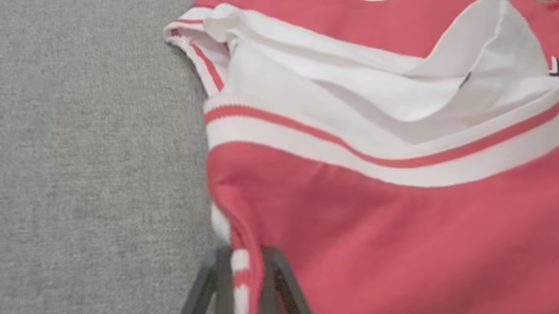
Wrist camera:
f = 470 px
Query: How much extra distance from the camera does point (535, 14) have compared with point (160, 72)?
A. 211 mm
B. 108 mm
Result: B
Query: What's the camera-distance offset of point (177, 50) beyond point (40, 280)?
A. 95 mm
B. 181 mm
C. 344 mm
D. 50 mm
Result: A
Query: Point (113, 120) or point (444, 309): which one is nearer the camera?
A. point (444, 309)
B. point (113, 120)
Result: A
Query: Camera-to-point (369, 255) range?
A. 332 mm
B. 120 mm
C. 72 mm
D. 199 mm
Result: B
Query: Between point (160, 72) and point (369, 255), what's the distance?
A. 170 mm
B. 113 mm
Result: B
